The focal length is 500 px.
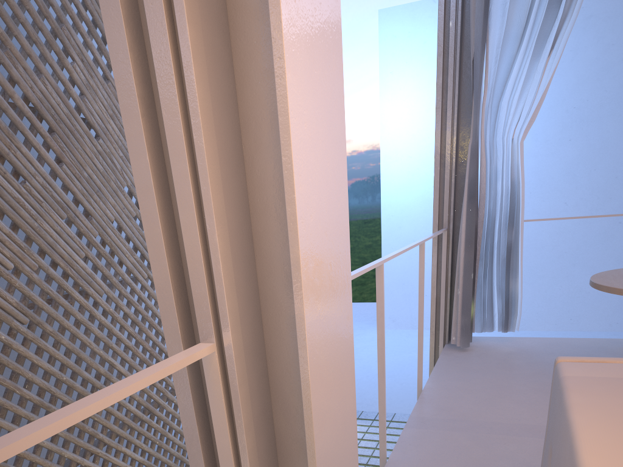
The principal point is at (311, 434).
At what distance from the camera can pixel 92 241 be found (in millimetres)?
2448

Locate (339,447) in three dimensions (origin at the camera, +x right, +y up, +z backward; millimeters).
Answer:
(33, -15, -586)

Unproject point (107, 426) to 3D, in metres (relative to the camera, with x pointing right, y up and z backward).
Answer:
(-1.06, 0.04, -2.62)

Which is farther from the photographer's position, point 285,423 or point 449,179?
point 449,179

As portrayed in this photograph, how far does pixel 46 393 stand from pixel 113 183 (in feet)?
5.87

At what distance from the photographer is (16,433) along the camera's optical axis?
313 millimetres

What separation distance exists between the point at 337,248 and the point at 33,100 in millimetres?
2288

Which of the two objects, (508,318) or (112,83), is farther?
(112,83)

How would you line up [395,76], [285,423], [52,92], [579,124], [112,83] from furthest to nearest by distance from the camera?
[395,76] > [579,124] > [112,83] > [52,92] > [285,423]

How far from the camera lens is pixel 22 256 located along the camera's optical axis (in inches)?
80.8

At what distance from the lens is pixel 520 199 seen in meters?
1.98

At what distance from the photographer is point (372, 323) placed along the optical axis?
30.3ft

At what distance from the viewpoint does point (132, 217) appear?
2742mm

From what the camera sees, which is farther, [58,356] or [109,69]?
[109,69]

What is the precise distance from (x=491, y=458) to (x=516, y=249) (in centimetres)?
116

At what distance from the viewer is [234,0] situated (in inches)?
17.0

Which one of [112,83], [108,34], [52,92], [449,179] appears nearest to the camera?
[108,34]

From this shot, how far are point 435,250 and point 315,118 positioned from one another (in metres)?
1.82

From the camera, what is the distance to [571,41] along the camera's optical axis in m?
6.33

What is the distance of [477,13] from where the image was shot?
160cm

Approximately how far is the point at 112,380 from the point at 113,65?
2388mm

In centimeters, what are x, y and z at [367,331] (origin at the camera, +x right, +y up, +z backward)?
(97, 178, -863)

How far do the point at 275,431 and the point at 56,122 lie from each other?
2.37m
